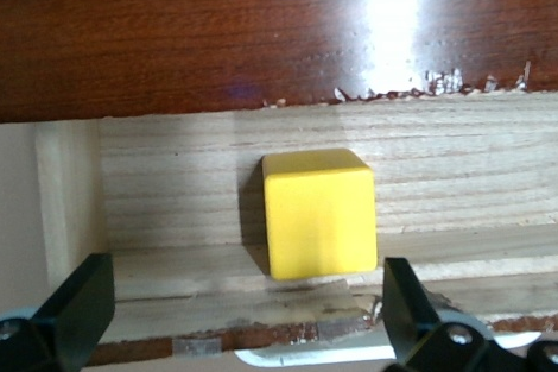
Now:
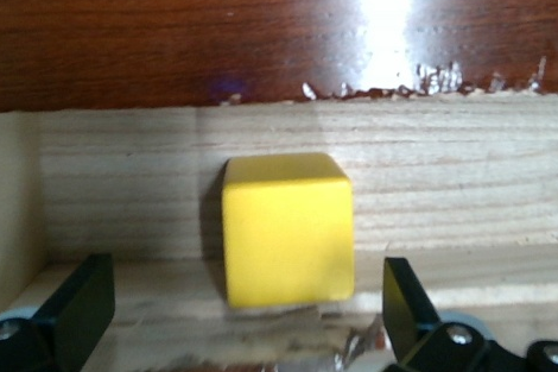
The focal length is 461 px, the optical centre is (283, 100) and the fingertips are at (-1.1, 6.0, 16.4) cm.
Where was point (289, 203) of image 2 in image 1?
[320, 191]
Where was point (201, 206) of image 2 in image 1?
[240, 197]
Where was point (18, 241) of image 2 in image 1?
[89, 230]
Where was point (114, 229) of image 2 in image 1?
[165, 220]
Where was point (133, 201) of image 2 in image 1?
[181, 194]
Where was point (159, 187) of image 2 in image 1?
[204, 181]
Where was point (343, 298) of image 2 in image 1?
[368, 272]
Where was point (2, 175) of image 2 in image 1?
[77, 173]
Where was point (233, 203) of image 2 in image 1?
[271, 193]
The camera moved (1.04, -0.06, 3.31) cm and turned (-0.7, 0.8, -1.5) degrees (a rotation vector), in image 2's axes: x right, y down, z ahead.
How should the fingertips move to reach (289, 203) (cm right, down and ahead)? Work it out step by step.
Match in image 1: (320, 191)
Lens distortion: small
Corrected for the turn = (320, 191) rotated by (0.7, -0.8, 1.5) degrees = (311, 186)
Parallax in x = 311 - 289 = 22 px
Pixels from centre = 311 - 283 = 28 px
Depth = (focal length × move right - pixels from centre × move ahead) / parallax = (461 × 1.04 - 28 × 3.31) / 22 = (479.44 - 92.68) / 22 = 386.76 / 22 = 17.6 cm
Right of the camera = (x - centre x) × depth / focal length = (289 - 283) × 17.6 / 461 = 0.2 cm
Down from the camera = (y - centre y) × depth / focal length = (203 - 100) × 17.6 / 461 = 3.9 cm
Offset = (right, down, depth) - fingertips = (0.2, 3.9, 17.6) - (-1.1, 6.0, 16.4) = (1.3, -2.1, 1.2) cm
Between the fingers? no
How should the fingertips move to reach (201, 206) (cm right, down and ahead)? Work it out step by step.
Match in image 1: (240, 197)
Lens distortion: small
Corrected for the turn = (240, 197) rotated by (0.7, -0.8, 1.5) degrees = (231, 190)
Parallax in x = 231 - 201 = 30 px
Pixels from centre = 231 - 283 = -52 px
Depth = (focal length × move right - pixels from centre × move ahead) / parallax = (461 × 1.04 - (-52) × 3.31) / 30 = (479.44 - (-172.12)) / 30 = 651.56 / 30 = 21.7 cm
Right of the camera = (x - centre x) × depth / focal length = (201 - 283) × 21.7 / 461 = -3.9 cm
Down from the camera = (y - centre y) × depth / focal length = (206 - 100) × 21.7 / 461 = 5.0 cm
Offset = (right, down, depth) - fingertips = (-3.9, 5.0, 21.7) - (-1.1, 6.0, 16.4) = (-2.8, -1.0, 5.3) cm
Between the fingers? no
